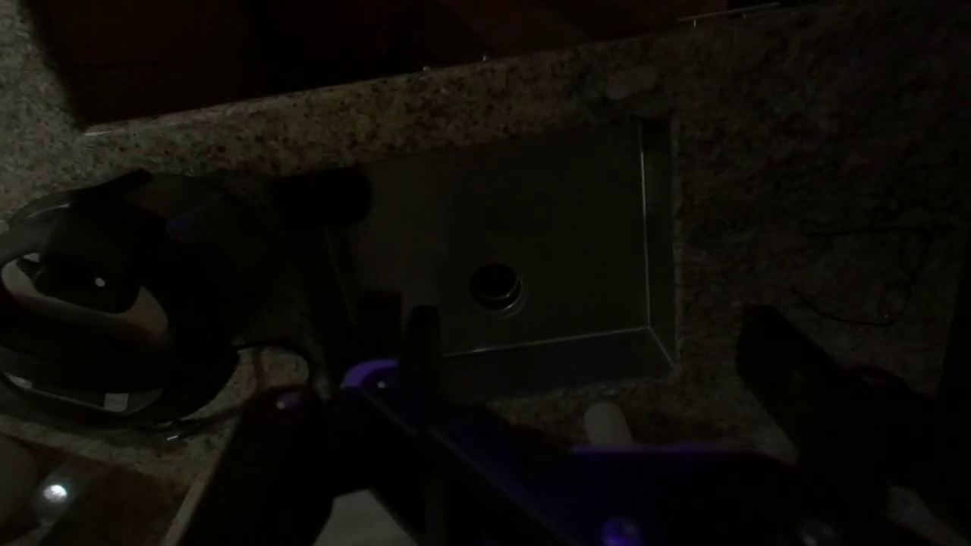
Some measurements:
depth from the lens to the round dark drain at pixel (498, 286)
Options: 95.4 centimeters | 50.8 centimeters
95.4 centimeters
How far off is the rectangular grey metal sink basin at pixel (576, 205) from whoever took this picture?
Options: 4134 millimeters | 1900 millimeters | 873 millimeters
873 millimeters
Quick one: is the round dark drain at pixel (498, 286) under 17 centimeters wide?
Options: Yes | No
Yes
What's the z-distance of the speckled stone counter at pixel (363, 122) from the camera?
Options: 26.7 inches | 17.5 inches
26.7 inches
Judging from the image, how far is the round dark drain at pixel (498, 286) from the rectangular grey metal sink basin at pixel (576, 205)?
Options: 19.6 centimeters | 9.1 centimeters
19.6 centimeters
